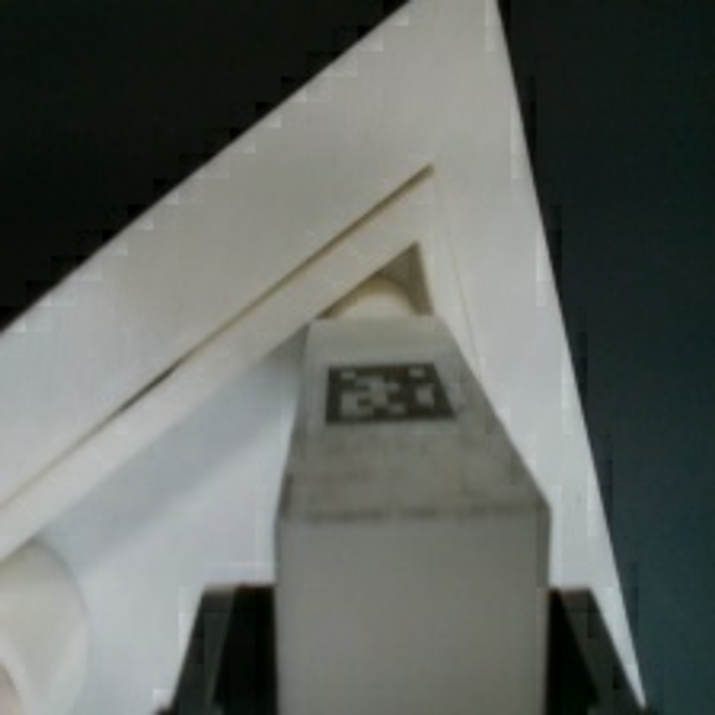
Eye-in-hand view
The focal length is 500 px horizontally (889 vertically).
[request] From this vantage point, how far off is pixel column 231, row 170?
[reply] approximately 0.114 metres
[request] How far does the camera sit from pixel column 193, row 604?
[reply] approximately 0.155 metres
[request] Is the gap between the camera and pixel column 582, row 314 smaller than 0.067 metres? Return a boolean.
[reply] false
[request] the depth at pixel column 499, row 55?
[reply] approximately 0.112 metres
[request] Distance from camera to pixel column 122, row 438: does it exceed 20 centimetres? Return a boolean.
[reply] false
